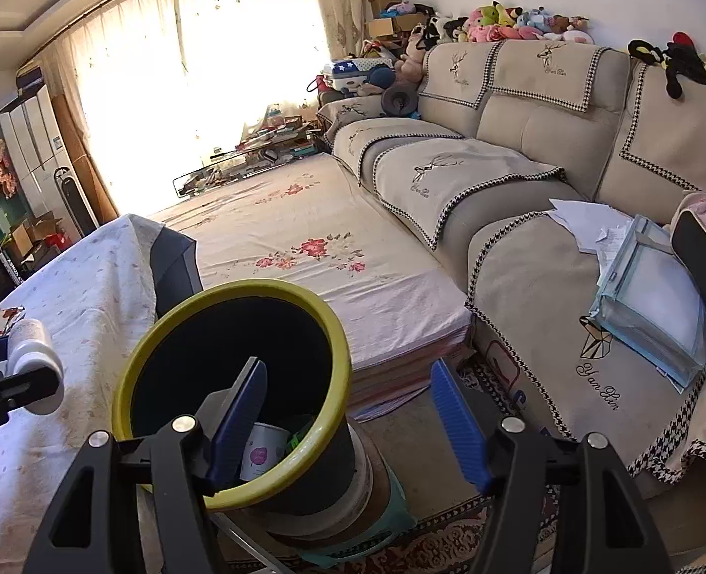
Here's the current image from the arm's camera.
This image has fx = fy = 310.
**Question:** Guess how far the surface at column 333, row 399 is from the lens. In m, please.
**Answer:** 0.20 m from the camera.

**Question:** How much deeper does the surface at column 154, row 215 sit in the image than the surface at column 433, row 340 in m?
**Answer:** Approximately 1.36 m.

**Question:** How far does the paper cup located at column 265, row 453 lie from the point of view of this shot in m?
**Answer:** It's about 0.35 m away.

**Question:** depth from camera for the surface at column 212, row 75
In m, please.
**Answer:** 1.99 m from the camera.

